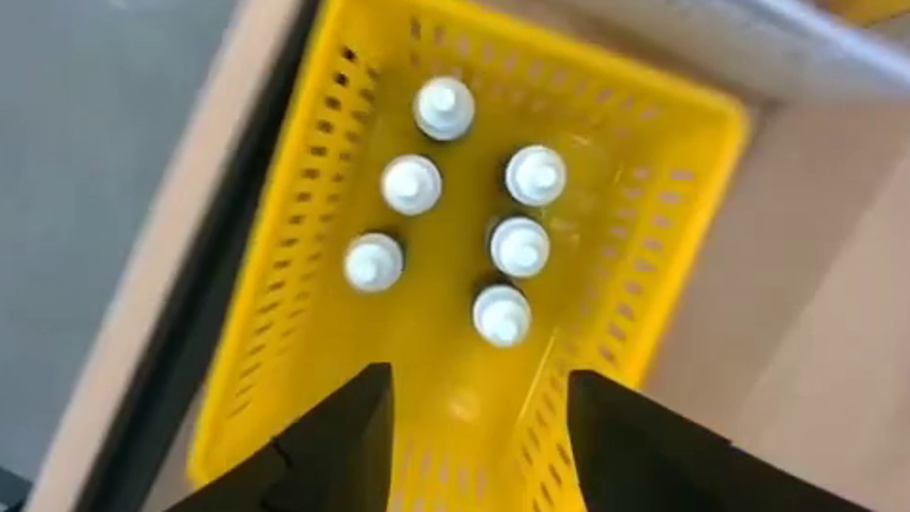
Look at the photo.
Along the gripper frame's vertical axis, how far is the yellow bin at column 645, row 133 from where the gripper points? Up: 0.035 metres.
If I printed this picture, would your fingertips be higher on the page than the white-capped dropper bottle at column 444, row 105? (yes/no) No.
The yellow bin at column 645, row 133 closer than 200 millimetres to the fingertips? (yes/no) Yes.
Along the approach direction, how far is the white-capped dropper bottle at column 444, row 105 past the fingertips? Around 0.083 metres.
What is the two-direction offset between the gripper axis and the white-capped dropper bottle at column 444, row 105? Left: 0.005 metres / up: 0.044 metres.
